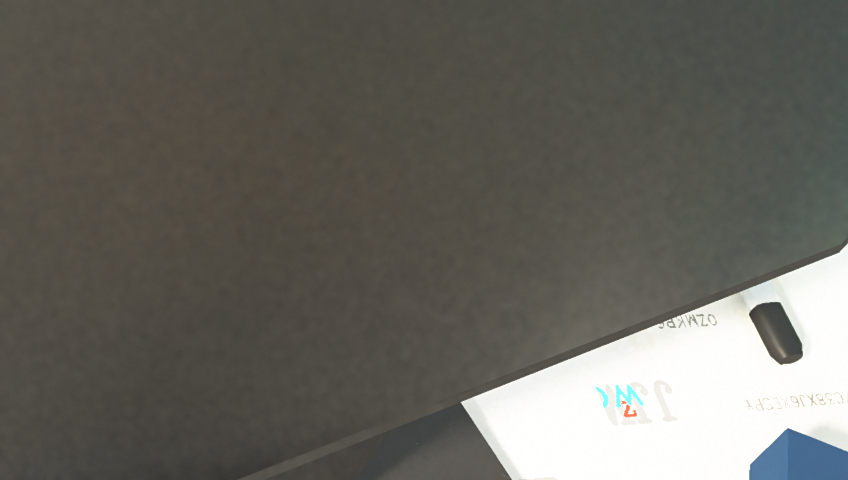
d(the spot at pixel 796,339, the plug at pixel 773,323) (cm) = 1.4
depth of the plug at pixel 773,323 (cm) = 85.2
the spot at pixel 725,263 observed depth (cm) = 68.2
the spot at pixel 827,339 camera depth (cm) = 87.9
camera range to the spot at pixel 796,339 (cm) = 85.1
